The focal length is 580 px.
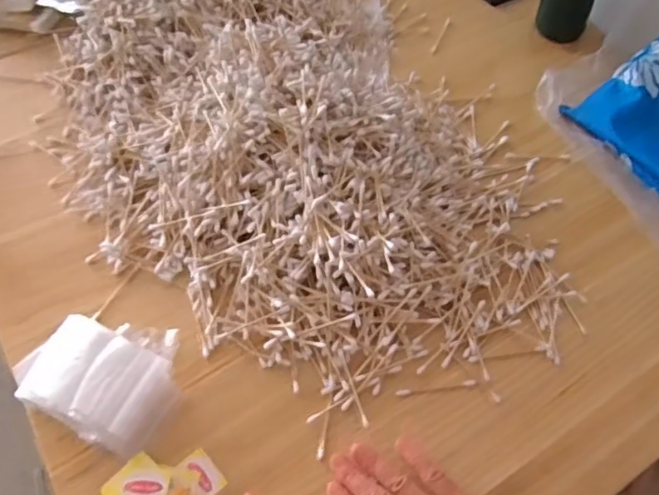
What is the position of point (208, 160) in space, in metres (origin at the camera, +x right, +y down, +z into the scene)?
(-0.108, -0.078, 0.546)

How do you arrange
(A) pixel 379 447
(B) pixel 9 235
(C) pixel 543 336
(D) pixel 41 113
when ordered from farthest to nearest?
(D) pixel 41 113 → (B) pixel 9 235 → (C) pixel 543 336 → (A) pixel 379 447

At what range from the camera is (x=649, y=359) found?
47.2 cm

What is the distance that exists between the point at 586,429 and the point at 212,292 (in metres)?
0.339

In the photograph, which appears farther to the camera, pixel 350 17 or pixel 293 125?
pixel 350 17

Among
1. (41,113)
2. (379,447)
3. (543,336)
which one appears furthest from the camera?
(41,113)

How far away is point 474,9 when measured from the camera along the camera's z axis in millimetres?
717

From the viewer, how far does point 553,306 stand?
0.495 metres

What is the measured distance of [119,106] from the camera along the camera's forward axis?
641 millimetres

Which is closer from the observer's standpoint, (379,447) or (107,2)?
(379,447)

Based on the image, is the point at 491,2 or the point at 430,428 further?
the point at 491,2

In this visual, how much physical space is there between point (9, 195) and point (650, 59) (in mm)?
651

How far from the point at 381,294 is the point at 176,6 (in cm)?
40.8

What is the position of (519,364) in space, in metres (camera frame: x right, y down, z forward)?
(0.162, 0.099, 0.472)

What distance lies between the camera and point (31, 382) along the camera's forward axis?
18.59 inches

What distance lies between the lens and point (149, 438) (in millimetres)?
463

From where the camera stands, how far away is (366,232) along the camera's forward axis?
504 mm

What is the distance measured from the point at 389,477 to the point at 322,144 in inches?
11.58

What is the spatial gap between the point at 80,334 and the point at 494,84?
1.615 ft

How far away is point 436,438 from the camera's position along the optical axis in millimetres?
450

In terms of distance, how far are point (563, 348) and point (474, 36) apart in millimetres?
405

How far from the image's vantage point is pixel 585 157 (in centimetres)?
56.6

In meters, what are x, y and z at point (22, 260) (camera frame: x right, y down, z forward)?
(-0.270, 0.013, 0.550)
